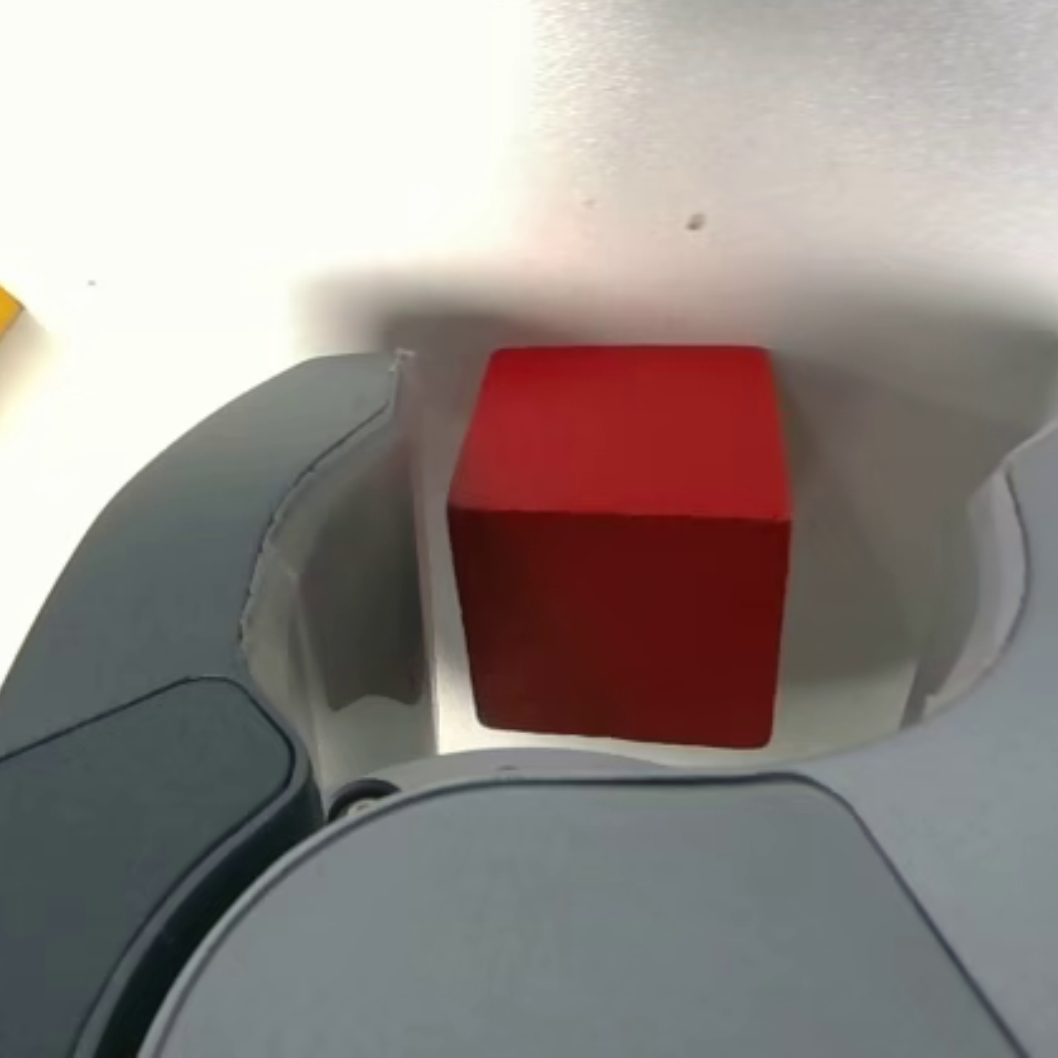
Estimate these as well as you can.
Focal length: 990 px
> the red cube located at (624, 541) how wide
approx. 1.6 inches
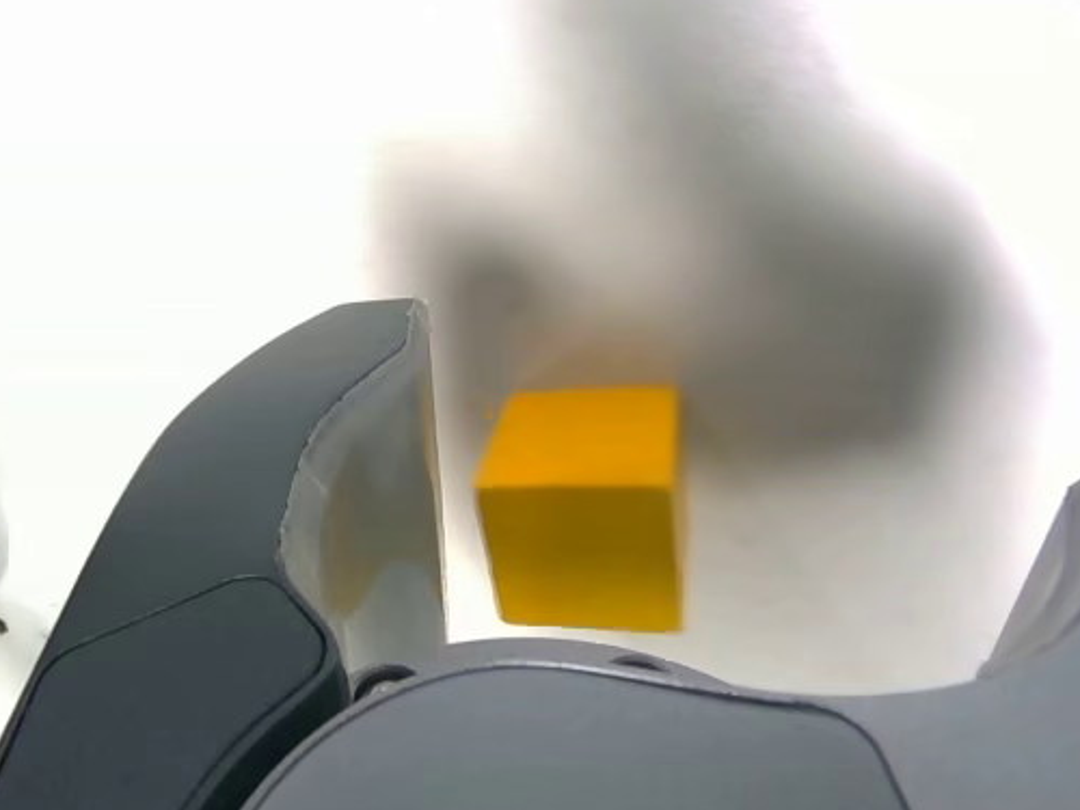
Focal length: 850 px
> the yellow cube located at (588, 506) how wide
approx. 1.6 inches
